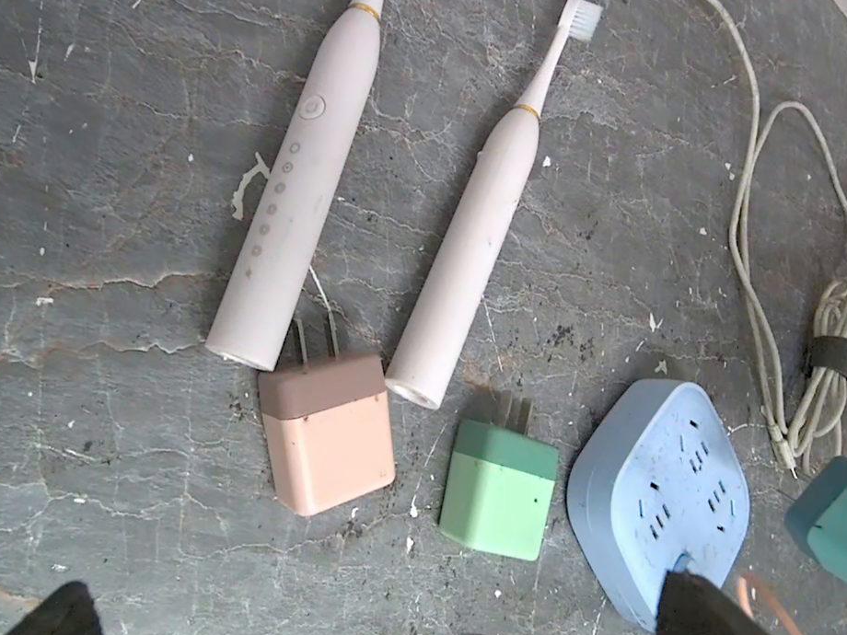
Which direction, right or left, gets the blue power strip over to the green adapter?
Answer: Left
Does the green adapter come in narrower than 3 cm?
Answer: No
